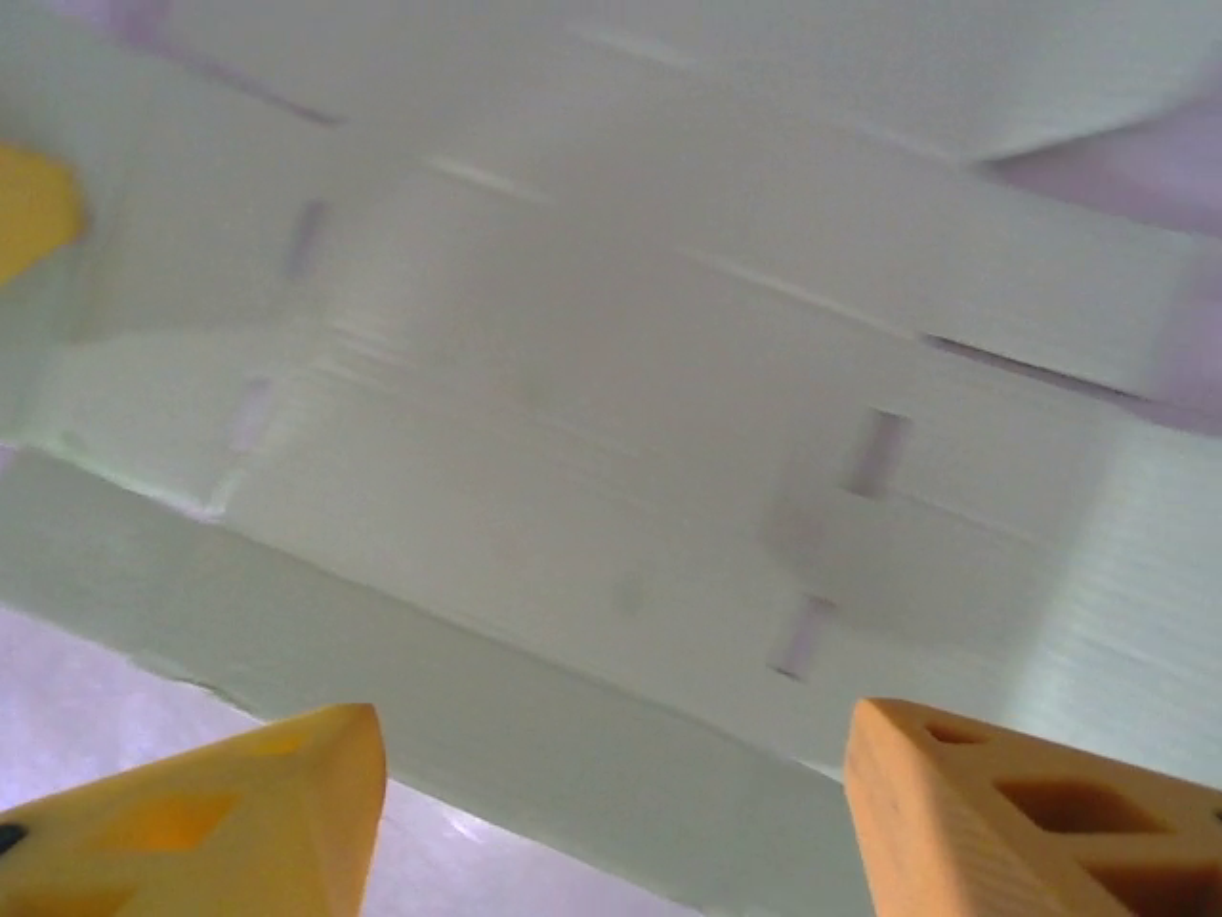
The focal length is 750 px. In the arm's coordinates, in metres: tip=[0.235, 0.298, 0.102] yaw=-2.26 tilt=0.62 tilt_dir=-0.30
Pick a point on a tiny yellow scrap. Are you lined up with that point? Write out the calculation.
Tiny yellow scrap: pixel (41, 195)
Where the gripper would land if lowered straight down: (710, 647)
Gap right in the image ≈ -0.135 m
Gap up in the image ≈ 0.101 m
Image right, in the arm's axes = (cos(yaw), sin(yaw)) = (cos(-2.26), sin(-2.26)) = (-0.636, -0.772)
Image up, in the arm's axes = (-sin(yaw), cos(yaw)) = (0.772, -0.636)
Move = gap right × image right + gap up × image up = -0.135 × (-0.636, -0.772) + 0.101 × (0.772, -0.636) = (0.164, 0.040) m
Goal = tip + move = (0.235, 0.298) + (0.164, 0.040) = (0.399, 0.338) m
Distance to move = √(0.164² + 0.040²) = 0.169 m
Lined up (within 0.02 m)? 0.169 ≥ 0.02, so no
